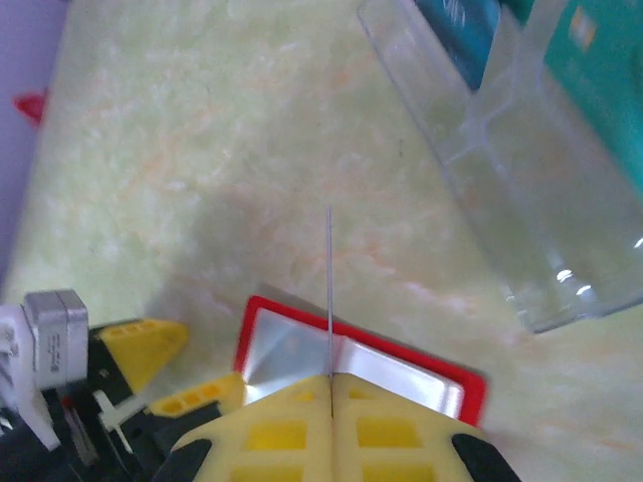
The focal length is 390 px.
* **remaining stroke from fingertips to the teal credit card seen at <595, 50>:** 75 millimeters
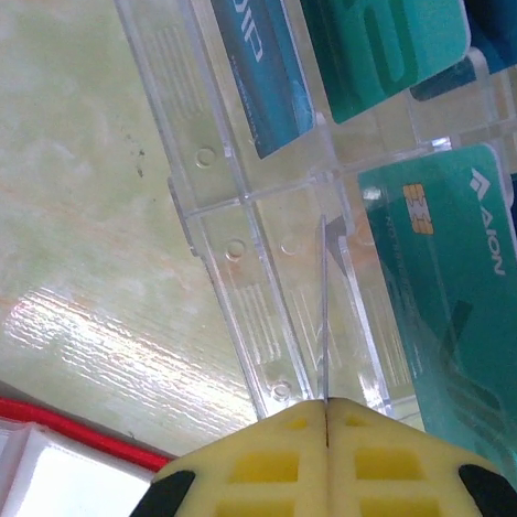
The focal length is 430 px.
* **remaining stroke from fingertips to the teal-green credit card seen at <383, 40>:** 23 millimeters
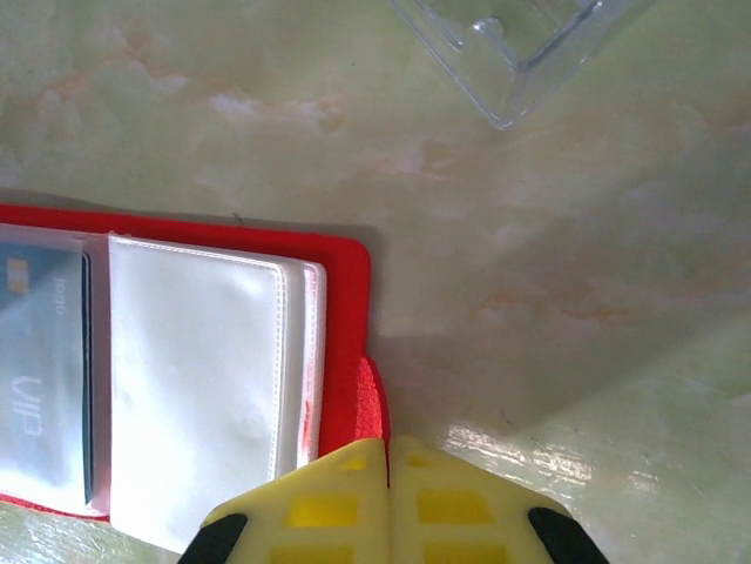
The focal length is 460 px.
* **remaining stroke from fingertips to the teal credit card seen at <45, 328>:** 56 millimeters
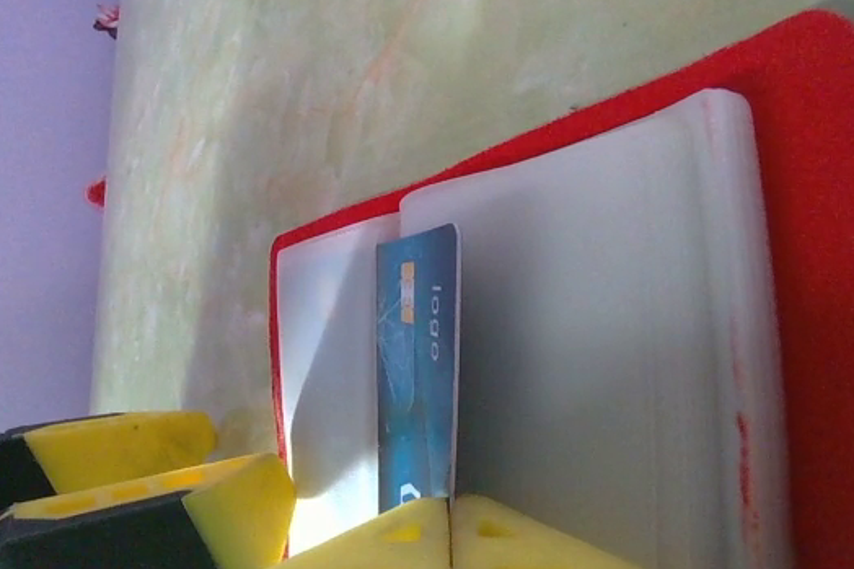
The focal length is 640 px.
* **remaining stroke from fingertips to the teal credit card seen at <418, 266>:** 34 millimeters
